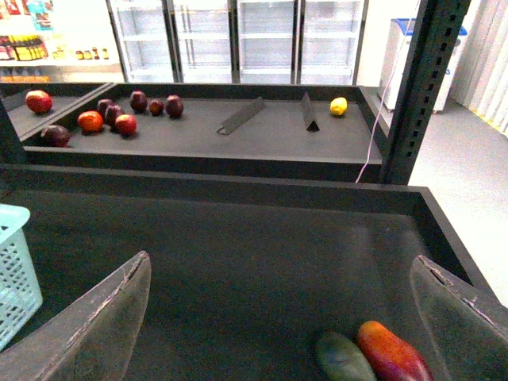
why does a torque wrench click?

It clicks to signal that the set torque has been reached.

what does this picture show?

A gripper's view over a dark work surface with a few fruit- or vegetable-like items on it and more on a raised dark tray behind.

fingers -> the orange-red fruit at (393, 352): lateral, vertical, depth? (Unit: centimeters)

19.1 to the right; 35.4 down; 20.1 forward

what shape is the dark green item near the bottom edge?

elongated oval

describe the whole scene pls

A dark, mostly empty surface fills the foreground, with a green item and an orange-red one near the bottom and a pale basket-like container at the left edge. Behind it is a raised dark tray or shelf holding several round red and brown fruit-like items, a small yellow item and two dark flat pieces. Further back are white-framed window panes, a dark perforated post on the right and some colorful items at the upper left.

